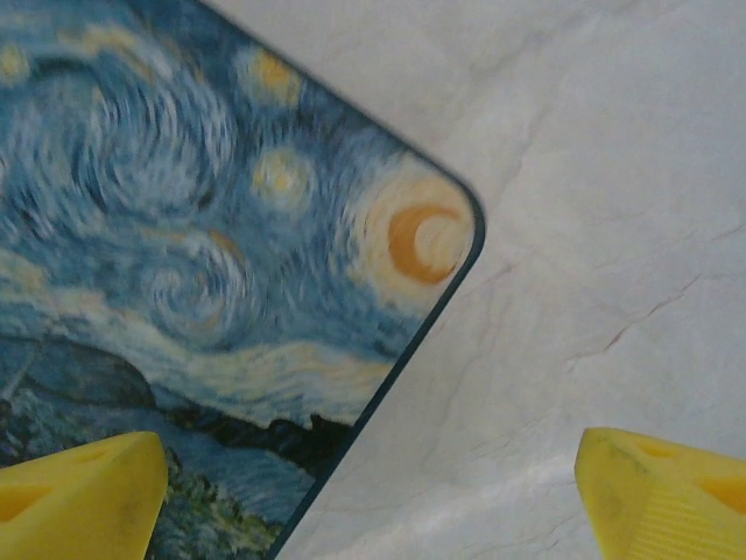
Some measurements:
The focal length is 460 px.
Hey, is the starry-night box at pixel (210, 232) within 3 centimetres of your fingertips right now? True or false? false
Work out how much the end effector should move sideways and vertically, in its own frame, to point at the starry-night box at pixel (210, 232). 3.8 centimetres left; 3.5 centimetres up
